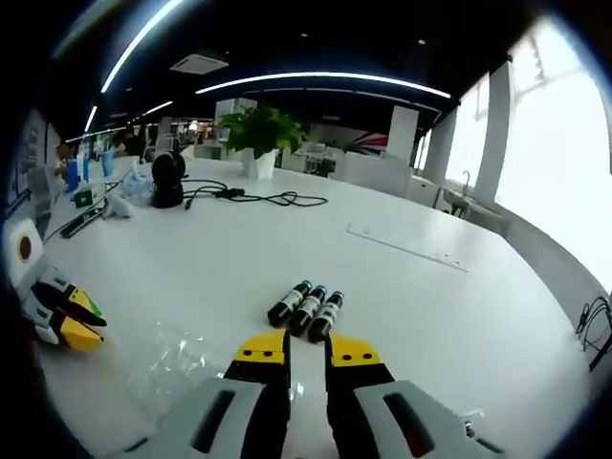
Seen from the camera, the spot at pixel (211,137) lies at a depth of 468.4cm.
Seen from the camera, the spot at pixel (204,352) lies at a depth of 14.1cm.
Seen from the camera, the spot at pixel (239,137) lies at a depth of 65.7cm.
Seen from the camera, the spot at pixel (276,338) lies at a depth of 9.1cm.
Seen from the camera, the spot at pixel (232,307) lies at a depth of 20.0cm.
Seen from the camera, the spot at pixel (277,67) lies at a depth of 337.9cm.
